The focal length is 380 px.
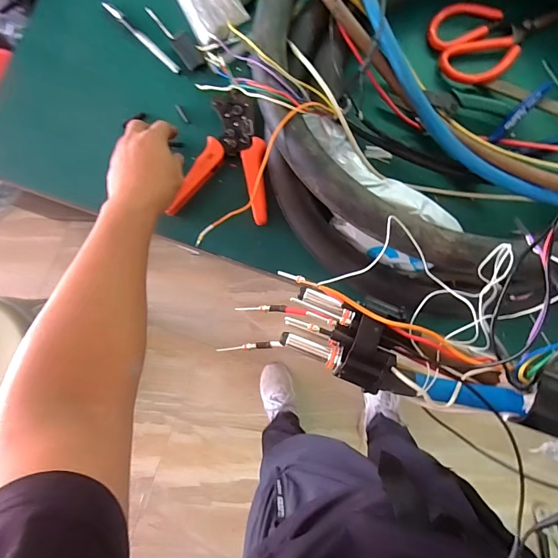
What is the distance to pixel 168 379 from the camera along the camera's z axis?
1.350 meters

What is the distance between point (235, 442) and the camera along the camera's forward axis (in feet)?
4.364

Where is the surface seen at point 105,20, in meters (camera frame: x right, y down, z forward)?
(-0.238, -0.354, 0.519)

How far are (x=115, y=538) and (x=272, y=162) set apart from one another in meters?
0.375

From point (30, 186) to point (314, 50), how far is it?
0.404 m

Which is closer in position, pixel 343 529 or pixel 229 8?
pixel 343 529

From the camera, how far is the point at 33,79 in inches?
18.37

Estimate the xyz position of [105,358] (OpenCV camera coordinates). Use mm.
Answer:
(-125, 57, 272)

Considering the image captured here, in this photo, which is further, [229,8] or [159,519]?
[159,519]

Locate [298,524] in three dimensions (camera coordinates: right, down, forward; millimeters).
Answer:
(22, 270, 416)

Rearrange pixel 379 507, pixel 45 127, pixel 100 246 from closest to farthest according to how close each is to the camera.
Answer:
pixel 100 246, pixel 379 507, pixel 45 127

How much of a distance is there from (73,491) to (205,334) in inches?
47.33

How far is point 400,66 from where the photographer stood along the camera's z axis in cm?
42.8

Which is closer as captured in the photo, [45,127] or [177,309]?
[45,127]

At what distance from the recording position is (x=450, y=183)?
0.489 meters

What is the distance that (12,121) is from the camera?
454mm

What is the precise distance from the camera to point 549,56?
0.511 m

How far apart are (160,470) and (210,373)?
0.362 m

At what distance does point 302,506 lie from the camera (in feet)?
1.523

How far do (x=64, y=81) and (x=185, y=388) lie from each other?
109.0 cm

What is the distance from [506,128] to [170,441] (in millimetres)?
1313

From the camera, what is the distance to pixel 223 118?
497mm

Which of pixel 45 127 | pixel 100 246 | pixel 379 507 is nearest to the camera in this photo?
pixel 100 246
